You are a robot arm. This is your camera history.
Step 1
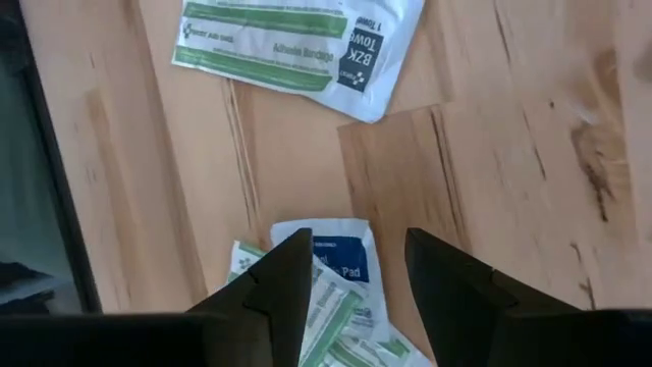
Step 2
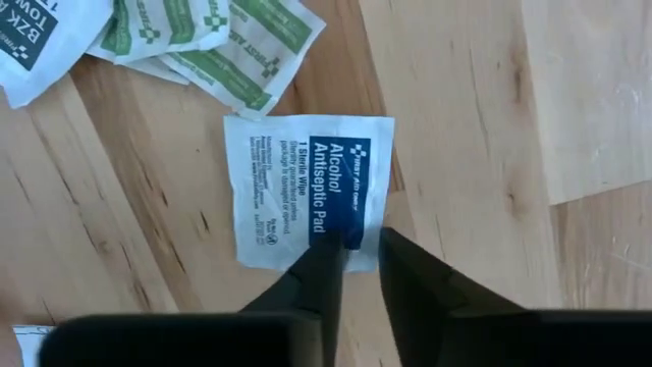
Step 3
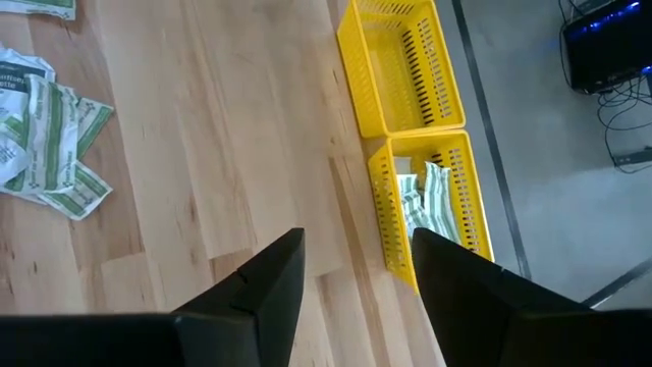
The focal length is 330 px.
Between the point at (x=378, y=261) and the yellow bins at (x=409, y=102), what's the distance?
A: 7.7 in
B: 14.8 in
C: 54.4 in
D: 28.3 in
A
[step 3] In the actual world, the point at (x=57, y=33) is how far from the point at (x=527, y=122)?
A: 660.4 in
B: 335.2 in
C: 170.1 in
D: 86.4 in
D
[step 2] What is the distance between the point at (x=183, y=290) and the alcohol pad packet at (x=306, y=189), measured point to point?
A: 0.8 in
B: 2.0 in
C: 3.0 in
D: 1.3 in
B
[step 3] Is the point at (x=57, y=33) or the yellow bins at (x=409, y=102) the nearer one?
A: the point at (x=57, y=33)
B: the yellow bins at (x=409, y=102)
A
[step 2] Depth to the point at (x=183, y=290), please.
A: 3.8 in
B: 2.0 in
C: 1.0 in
A
